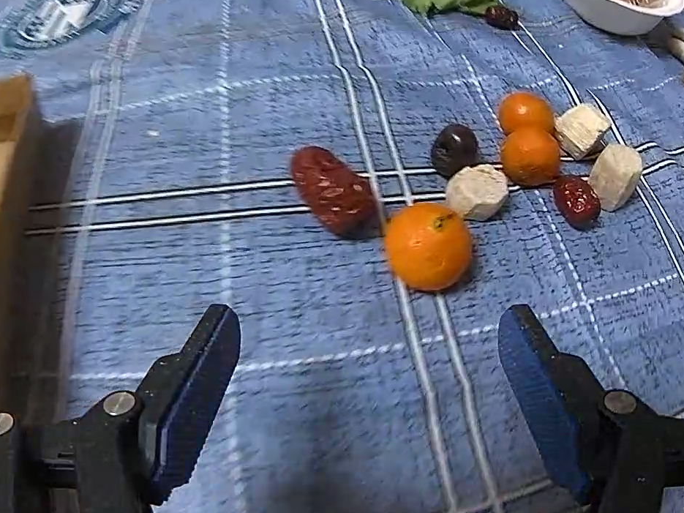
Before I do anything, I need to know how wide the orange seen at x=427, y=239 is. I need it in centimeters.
Roughly 3.3 centimeters.
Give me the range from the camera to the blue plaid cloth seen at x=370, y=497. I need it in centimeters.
Roughly 12.7 centimeters.
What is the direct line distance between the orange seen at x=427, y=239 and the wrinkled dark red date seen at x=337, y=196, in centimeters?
Roughly 4.1 centimeters.
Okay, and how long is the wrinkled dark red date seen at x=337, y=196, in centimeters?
Roughly 4.4 centimeters.
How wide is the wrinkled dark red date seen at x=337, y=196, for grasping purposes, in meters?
Roughly 0.024 meters.
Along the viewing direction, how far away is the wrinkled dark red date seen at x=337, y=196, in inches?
Roughly 7.2 inches.
